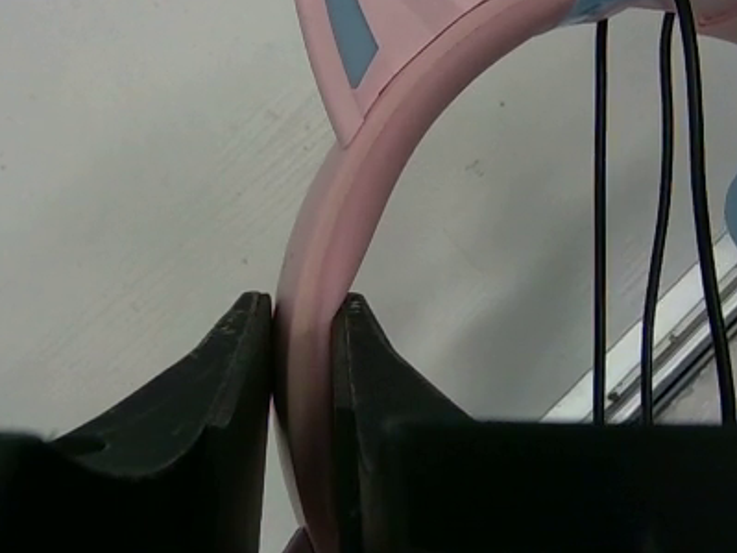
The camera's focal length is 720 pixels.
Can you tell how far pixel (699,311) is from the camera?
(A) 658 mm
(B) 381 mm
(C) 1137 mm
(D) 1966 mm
(B)
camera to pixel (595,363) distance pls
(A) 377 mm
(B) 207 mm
(A)
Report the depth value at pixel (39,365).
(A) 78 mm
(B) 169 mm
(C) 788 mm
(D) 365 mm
(D)
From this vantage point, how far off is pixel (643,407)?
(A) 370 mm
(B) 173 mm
(A)
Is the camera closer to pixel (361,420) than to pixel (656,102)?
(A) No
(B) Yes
(B)
